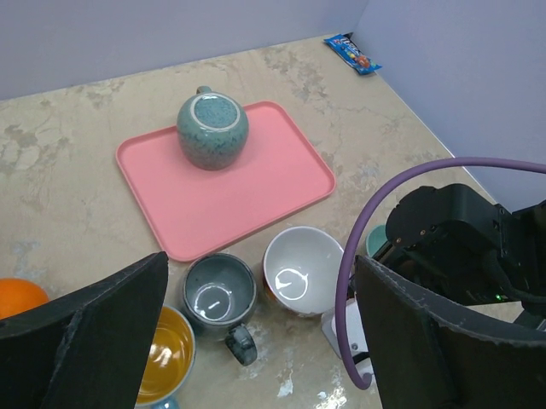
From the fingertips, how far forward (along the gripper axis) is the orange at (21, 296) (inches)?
2.9in.
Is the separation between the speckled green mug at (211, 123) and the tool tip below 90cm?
Yes.
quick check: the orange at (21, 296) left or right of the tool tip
Pretty sure it's left.
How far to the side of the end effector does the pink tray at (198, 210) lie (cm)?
Just about 10.8cm to the left.
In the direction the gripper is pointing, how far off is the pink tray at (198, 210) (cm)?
About 24.2cm, forward only.
